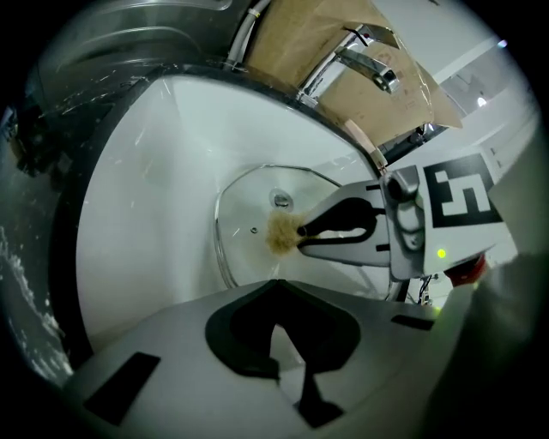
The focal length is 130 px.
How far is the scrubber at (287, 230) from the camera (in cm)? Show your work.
Physical size ≈ 5.1 cm
Edge pixels: (277, 210), (295, 247)
Size in pixels = sqrt((295 - 277)^2 + (247 - 210)^2) = 41 px
Distance from the camera = focal length * physical size / size in pixels = 130 * 5.1 / 41 = 16.2 cm
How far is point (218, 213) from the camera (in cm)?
15.9
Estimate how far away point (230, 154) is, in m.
0.209
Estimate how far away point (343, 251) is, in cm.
11.9
